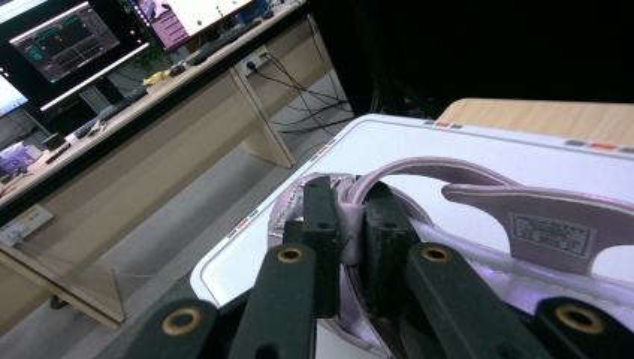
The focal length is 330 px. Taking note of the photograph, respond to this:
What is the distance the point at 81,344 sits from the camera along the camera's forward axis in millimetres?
1467

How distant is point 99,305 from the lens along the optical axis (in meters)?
1.46

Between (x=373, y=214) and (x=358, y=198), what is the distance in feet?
0.04

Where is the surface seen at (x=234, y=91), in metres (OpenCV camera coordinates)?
(-0.420, -0.443, 1.638)

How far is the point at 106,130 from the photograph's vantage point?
4.186 feet

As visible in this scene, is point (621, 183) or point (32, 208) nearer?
point (621, 183)

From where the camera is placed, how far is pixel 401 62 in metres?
1.40

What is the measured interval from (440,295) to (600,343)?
0.079 feet

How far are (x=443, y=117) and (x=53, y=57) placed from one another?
5.762 feet

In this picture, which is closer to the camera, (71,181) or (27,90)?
(71,181)

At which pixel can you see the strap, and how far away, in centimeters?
[352,225], 9.1 centimeters

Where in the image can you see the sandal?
[524, 231]

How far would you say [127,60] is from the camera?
1663mm

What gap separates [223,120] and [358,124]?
1395 mm

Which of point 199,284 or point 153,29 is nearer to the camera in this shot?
point 199,284

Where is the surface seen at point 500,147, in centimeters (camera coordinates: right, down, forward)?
(13.2, -2.3, 23.3)

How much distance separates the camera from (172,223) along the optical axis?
6.890 ft

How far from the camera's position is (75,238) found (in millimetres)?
1335

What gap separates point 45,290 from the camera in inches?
50.92
